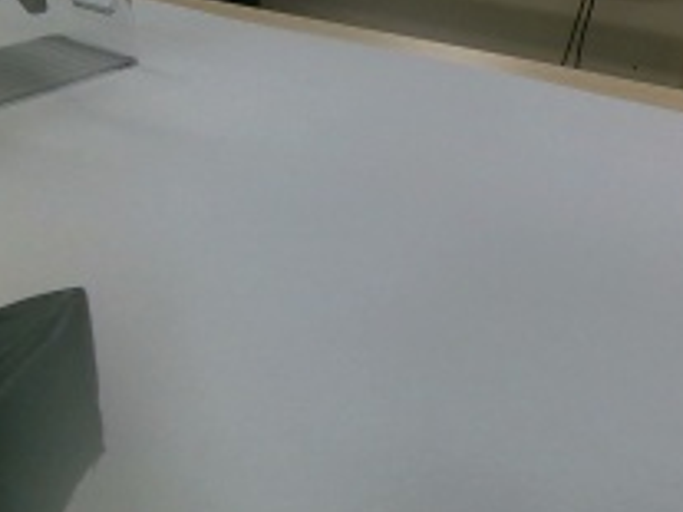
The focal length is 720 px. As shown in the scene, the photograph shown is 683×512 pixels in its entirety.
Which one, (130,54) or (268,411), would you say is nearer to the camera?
(268,411)

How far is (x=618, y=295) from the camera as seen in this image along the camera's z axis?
25.5cm

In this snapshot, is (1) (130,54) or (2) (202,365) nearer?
(2) (202,365)

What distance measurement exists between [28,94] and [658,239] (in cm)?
35.1

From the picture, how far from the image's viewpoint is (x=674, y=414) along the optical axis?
8.05 inches

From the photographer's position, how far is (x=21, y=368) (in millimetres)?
72

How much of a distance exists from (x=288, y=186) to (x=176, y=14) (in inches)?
12.74

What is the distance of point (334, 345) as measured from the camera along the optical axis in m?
0.235

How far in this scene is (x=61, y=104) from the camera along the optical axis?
0.423m

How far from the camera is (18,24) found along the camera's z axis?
1.339ft

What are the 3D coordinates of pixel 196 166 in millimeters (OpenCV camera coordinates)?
(-69, -43, 349)

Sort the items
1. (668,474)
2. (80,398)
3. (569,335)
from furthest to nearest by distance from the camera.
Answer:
(569,335) > (668,474) > (80,398)

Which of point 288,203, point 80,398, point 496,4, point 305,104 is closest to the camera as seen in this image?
point 80,398

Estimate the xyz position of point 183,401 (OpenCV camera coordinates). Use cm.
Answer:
(-4.7, 4.3, 21.4)

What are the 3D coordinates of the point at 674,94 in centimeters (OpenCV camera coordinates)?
(23.2, -11.2, 48.7)

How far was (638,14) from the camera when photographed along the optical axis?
1.410 m

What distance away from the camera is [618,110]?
0.414 m

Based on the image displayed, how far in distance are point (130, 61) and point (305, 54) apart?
0.116 m

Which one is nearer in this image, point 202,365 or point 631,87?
point 202,365

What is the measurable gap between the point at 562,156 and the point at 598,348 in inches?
6.00

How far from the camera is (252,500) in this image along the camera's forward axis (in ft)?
0.600

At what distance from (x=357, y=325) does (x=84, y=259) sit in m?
0.113

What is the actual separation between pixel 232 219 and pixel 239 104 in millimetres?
136
